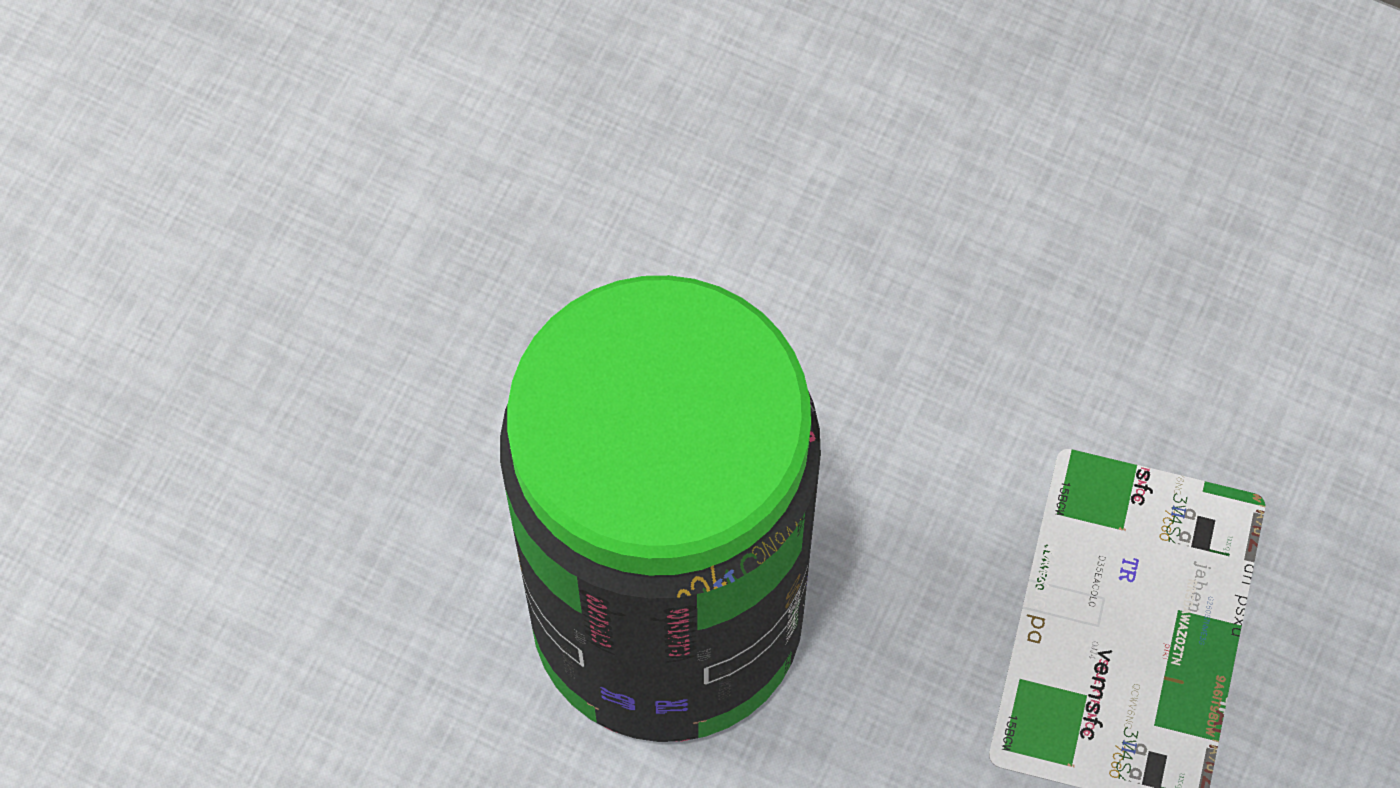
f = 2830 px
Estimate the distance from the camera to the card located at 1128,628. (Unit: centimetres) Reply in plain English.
70.8 centimeters or so.
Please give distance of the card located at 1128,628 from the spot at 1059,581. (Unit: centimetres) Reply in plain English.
The distance is about 2.1 centimeters.
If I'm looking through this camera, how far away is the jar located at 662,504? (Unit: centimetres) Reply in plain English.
The depth is 57.1 centimeters.
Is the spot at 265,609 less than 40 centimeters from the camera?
no
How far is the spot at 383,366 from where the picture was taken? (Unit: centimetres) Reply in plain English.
73.5 centimeters.
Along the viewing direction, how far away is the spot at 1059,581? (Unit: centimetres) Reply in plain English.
I'd estimate 71.2 centimeters.
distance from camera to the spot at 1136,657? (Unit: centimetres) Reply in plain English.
The depth is 70.5 centimeters.
